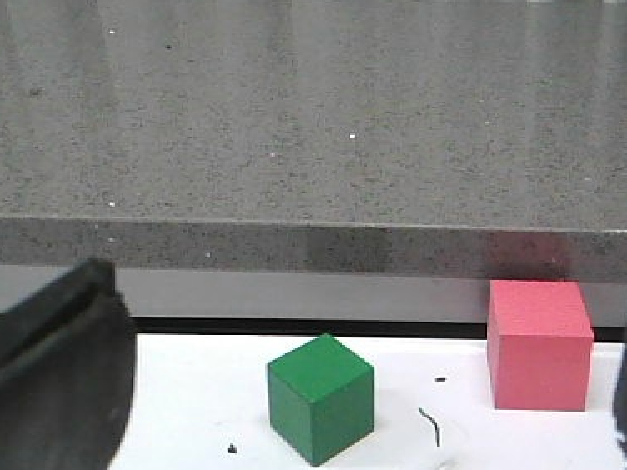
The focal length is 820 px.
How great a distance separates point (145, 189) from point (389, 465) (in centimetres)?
27.0

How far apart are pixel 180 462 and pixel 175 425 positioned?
0.032 m

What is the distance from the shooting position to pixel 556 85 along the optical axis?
0.798 metres

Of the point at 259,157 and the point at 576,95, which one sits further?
the point at 576,95

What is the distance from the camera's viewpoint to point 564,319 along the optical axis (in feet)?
1.720

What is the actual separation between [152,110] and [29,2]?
1.544 ft

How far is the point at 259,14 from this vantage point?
3.487ft

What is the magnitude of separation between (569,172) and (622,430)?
545mm

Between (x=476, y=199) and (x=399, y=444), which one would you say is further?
(x=476, y=199)

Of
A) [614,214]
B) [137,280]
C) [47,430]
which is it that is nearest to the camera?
[47,430]

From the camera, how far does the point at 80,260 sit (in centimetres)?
61.3

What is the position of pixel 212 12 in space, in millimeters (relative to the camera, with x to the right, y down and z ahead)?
(-133, -291, 1066)

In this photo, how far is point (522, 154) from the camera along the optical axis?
0.660m

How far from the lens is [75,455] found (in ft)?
0.326

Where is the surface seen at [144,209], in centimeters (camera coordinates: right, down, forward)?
(-12.0, -1.9, 60.2)

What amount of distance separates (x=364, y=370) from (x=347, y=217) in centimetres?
11.8

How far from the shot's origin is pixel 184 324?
642 millimetres

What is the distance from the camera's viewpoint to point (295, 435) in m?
0.517

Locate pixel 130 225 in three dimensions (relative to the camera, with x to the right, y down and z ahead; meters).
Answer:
(-0.127, -0.007, 0.592)

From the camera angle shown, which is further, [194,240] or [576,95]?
[576,95]

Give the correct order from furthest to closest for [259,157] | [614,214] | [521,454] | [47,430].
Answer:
[259,157], [614,214], [521,454], [47,430]

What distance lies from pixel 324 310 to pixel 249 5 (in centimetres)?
61.1

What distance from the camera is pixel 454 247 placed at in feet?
1.871
